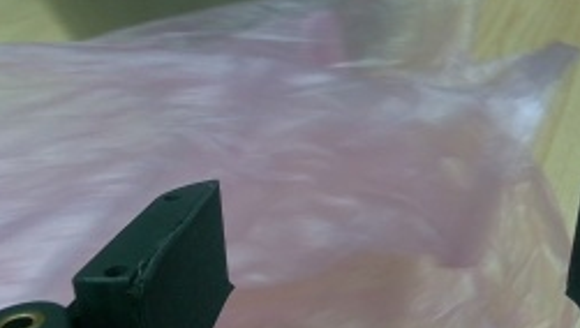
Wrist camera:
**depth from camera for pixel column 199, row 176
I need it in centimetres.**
19.5 cm or so.

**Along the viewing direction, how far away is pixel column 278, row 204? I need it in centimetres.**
Around 18.2 cm.

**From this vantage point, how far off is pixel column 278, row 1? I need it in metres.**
Close to 0.264 m.

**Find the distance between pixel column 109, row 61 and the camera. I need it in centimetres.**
Looks like 24.7 cm.

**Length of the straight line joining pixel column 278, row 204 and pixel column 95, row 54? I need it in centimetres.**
About 12.8 cm.

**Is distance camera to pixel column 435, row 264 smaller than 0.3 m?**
yes

